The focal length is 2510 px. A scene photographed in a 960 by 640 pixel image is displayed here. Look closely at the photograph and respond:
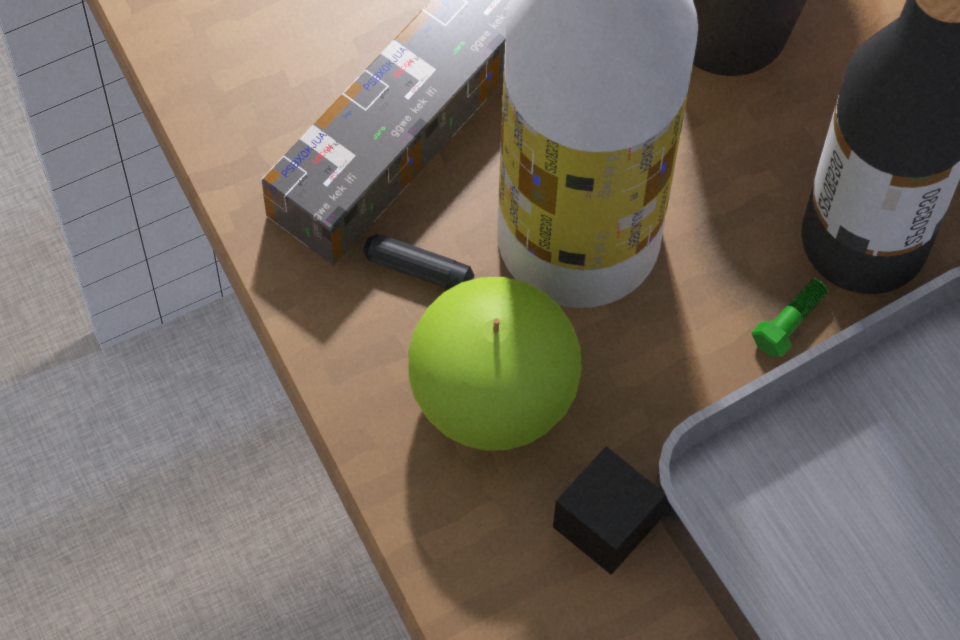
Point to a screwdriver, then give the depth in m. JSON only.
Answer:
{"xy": [416, 261], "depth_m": 1.140}

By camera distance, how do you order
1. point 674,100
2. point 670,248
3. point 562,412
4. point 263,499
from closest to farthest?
point 674,100, point 562,412, point 670,248, point 263,499

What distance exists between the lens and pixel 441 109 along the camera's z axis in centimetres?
114.6

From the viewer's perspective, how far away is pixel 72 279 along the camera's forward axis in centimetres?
218.7

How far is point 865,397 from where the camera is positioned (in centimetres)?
112.7

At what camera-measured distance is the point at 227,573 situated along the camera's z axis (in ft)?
6.82

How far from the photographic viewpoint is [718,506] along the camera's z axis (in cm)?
110.4

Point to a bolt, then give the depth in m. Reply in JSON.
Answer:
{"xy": [788, 320], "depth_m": 1.132}

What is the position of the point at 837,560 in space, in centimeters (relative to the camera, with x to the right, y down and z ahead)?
(15.6, 10.5, 109.5)

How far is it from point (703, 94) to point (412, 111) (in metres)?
0.15

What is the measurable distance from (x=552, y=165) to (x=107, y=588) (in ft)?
3.71

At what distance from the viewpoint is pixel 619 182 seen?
1.04 m

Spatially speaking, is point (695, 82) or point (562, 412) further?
point (695, 82)

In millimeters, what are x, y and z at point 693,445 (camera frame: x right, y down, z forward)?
(95, 56, 1116)

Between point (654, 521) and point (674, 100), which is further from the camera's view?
point (654, 521)

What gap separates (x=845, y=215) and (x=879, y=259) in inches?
1.36

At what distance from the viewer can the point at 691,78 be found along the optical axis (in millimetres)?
1197

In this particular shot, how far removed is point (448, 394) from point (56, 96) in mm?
790

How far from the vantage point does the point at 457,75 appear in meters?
1.15
